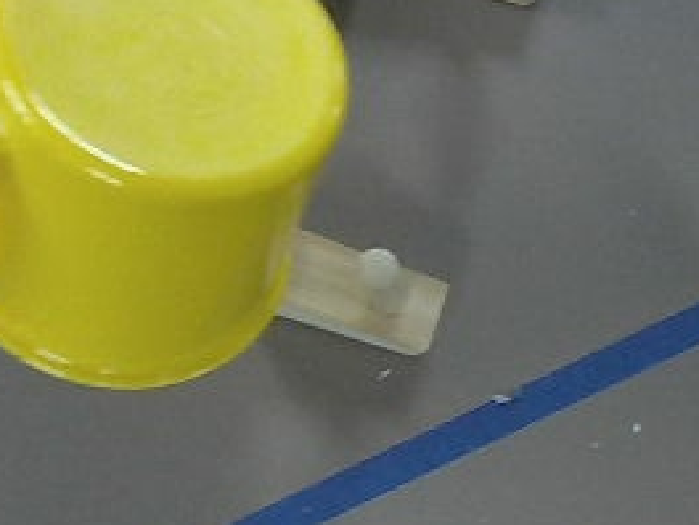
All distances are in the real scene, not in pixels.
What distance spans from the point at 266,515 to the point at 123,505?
37 mm

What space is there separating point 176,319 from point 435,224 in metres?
0.100

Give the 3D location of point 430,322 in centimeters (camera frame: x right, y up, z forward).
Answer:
(2.0, -1.5, 30.5)

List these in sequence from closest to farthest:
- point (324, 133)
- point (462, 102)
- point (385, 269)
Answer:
1. point (324, 133)
2. point (385, 269)
3. point (462, 102)

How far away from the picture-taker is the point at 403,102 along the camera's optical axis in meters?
0.336

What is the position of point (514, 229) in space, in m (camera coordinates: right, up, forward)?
(0.044, 0.009, 0.327)

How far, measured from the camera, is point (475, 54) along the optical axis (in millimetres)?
337

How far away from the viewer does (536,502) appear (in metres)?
0.312

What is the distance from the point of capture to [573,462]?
0.313m

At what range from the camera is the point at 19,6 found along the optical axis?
0.225 metres

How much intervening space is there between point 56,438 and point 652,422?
155 millimetres

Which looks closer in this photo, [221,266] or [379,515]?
[221,266]

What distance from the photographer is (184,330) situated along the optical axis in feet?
0.830

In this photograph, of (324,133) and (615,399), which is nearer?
(324,133)

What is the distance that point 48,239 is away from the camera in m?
0.237

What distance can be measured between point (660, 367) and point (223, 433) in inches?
4.55

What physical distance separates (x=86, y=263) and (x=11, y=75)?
0.037 metres

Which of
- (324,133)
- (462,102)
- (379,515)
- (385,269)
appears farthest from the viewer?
(462,102)

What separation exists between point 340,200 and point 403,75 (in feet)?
0.126

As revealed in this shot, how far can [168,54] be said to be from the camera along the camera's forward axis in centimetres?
22.7

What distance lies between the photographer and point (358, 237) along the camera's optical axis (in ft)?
1.081

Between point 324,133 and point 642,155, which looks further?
point 642,155

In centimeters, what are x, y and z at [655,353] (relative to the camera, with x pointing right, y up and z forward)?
(8.0, -2.4, 31.7)
